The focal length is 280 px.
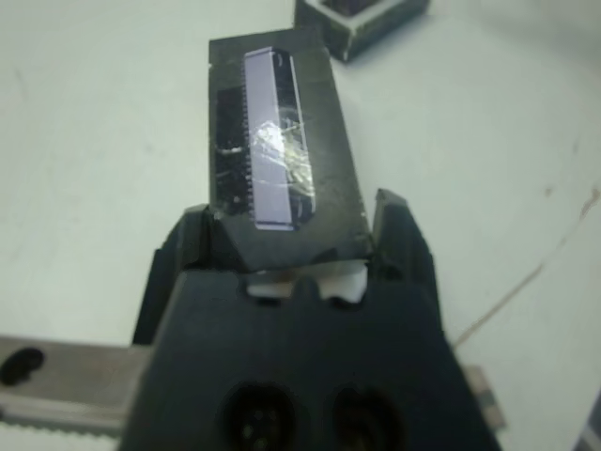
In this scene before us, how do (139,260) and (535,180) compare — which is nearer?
(139,260)

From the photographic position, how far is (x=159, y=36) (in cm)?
18.3

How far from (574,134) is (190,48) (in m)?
0.247

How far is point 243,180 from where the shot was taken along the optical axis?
0.100 meters

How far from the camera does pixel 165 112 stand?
0.513 feet

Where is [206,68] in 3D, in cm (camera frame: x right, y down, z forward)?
(-4.9, -9.9, 17.3)

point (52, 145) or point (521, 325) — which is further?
point (52, 145)

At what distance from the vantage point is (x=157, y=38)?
0.596 feet

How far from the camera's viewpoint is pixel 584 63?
0.656ft

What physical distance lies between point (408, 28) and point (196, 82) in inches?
6.34

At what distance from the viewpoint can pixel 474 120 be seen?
16.6cm

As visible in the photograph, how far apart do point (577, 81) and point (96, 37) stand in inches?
13.20

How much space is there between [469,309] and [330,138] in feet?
0.301

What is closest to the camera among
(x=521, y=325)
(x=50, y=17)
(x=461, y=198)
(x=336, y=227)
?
(x=336, y=227)

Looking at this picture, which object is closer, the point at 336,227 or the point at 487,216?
the point at 336,227

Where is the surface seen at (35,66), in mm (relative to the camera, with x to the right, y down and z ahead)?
(-156, -100, 168)

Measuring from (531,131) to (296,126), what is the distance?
15.6 cm

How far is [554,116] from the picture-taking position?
171mm

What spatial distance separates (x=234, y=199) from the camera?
0.321 feet

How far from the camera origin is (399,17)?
189mm

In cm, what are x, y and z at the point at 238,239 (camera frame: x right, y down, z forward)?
(-1.5, 0.4, 9.3)

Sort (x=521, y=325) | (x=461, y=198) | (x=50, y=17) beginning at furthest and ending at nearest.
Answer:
1. (x=50, y=17)
2. (x=461, y=198)
3. (x=521, y=325)

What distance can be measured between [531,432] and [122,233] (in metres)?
0.181
